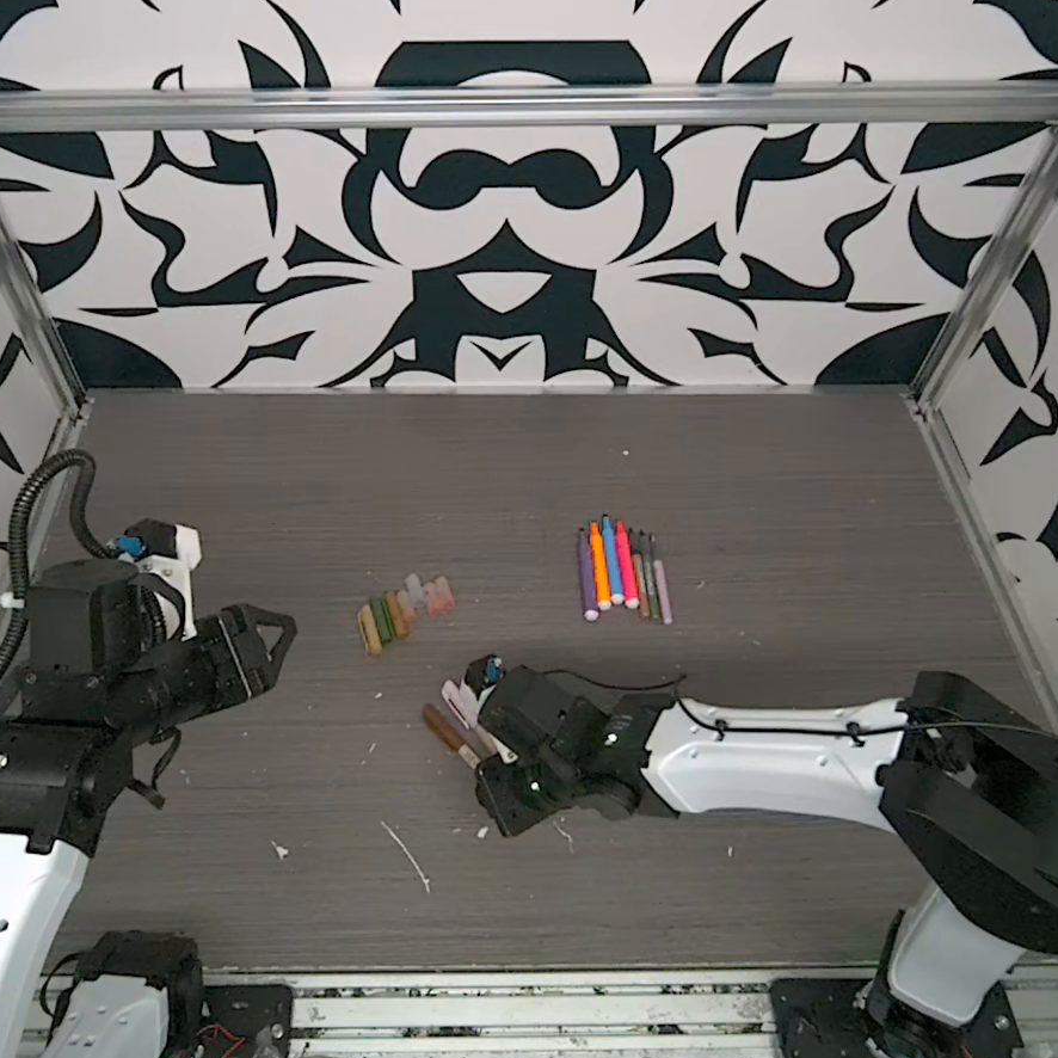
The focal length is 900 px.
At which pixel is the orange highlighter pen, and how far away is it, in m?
(600, 591), 1.021 m
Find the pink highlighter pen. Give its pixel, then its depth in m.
(629, 597), 1.018 m
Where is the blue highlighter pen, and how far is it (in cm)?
(616, 596), 101.9 cm
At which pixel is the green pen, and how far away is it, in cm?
(649, 547), 105.9 cm
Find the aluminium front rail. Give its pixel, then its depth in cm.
(344, 1032), 76.4 cm
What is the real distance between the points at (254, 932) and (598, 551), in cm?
53.4
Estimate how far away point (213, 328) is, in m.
1.191
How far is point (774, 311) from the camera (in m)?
1.181
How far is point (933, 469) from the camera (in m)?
1.186
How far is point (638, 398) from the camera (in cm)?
125.7
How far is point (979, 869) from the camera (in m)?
0.454
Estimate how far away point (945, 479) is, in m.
1.188
